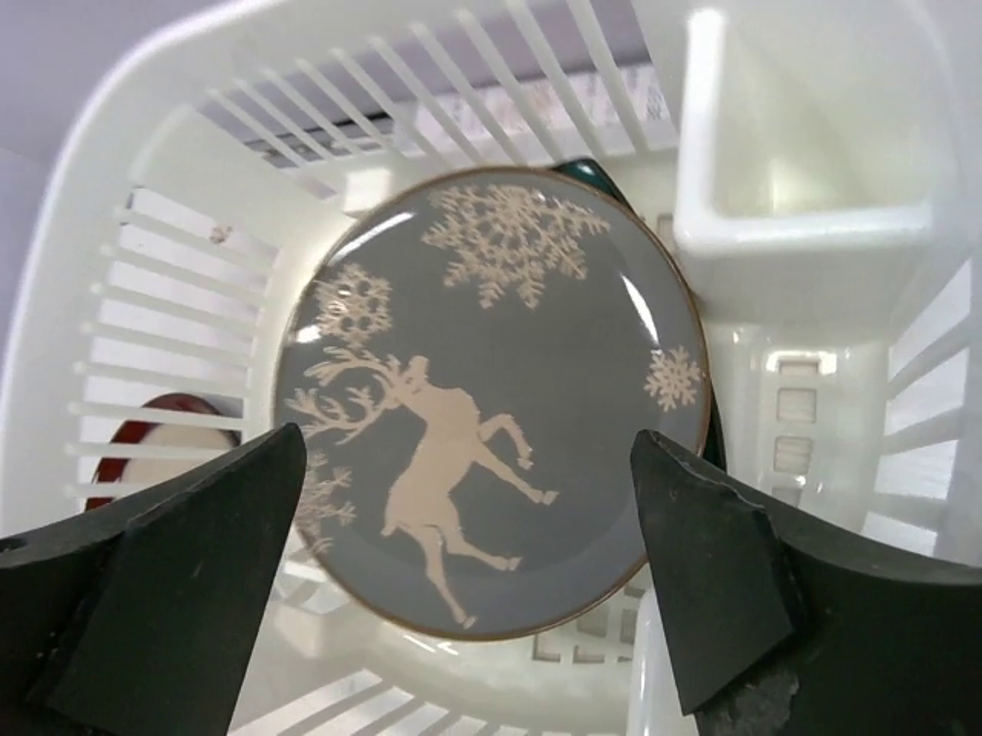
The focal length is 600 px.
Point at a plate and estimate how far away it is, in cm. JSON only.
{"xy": [485, 341], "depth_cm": 27.2}
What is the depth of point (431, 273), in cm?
28.7
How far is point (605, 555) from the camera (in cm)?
23.2
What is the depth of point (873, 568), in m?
0.068
